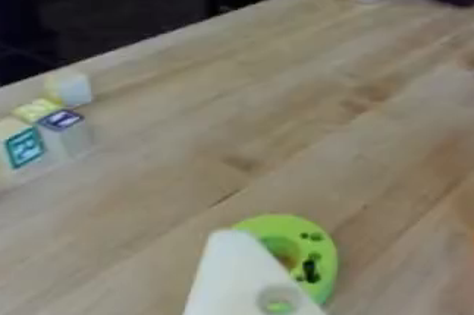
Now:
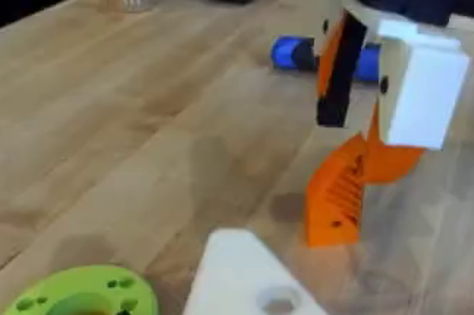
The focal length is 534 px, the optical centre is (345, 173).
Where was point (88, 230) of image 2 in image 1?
[292, 186]
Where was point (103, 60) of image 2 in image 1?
[330, 42]
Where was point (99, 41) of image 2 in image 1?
[329, 25]
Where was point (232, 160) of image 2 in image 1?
[426, 151]
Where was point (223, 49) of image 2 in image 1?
[437, 47]
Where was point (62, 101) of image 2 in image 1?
[290, 73]
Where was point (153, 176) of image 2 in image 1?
[353, 151]
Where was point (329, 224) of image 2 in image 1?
out of view
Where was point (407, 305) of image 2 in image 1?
out of view
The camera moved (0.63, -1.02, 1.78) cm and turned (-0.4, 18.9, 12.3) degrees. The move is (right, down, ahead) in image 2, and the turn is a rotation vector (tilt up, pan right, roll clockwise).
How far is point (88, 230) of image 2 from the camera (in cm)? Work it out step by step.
Same point in image 1: (292, 186)
Lens distortion: small
Without the rotation = (292, 186) rotated by (0.4, -18.9, -12.3) degrees = (107, 215)
Parallax in x = 107 - 88 = 19 px
Pixels from centre = 107 - 345 = -238 px
Depth = (focal length × move right - pixels from centre × move ahead) / parallax = (534 × 0.63 - (-238) × 1.78) / 19 = (336.42 - (-423.64)) / 19 = 760.06 / 19 = 40.0 cm
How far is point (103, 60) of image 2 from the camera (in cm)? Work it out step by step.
Same point in image 1: (330, 42)
Lens distortion: small
Without the rotation = (330, 42) rotated by (0.4, -18.9, -12.3) degrees = (115, 55)
Parallax in x = 115 - 103 = 12 px
Pixels from centre = 115 - 345 = -230 px
Depth = (focal length × move right - pixels from centre × move ahead) / parallax = (534 × 0.63 - (-230) × 1.78) / 12 = (336.42 - (-409.4)) / 12 = 745.82 / 12 = 62.2 cm
